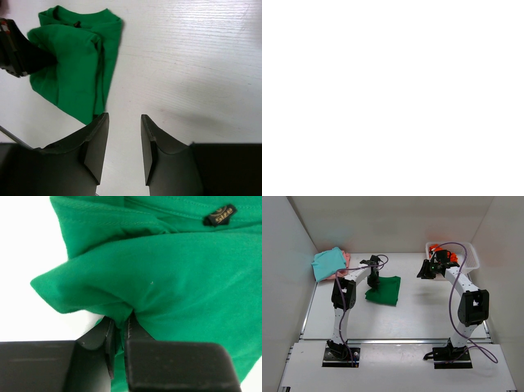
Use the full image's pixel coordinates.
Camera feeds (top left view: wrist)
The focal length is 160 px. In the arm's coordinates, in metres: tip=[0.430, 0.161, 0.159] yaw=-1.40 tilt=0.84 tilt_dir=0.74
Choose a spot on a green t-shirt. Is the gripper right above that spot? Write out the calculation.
Green t-shirt: pixel (77, 61)
Going straight down, the gripper lands at: (171, 95)
Offset right in the picture ≈ -0.202 m
Offset up in the picture ≈ 0.057 m
Picture right, in the arm's axes = (cos(yaw), sin(yaw)) = (cos(-1.40), sin(-1.40)) = (0.170, -0.985)
Picture up, in the arm's axes = (-sin(yaw), cos(yaw)) = (0.985, 0.170)
Move = offset right × picture right + offset up × picture up = -0.202 × (0.170, -0.985) + 0.057 × (0.985, 0.170) = (0.022, 0.209) m
Goal = tip + move = (0.430, 0.161) + (0.022, 0.209) = (0.452, 0.370) m
Distance to move = √(0.022² + 0.209²) = 0.210 m
Lined up (within 0.02 m)? 0.210 ≥ 0.02, so no
